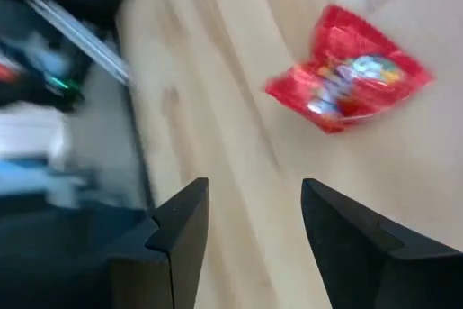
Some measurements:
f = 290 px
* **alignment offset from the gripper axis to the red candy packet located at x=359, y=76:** 2 inches right, 1 inch up
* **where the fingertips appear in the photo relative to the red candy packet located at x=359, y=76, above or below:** below
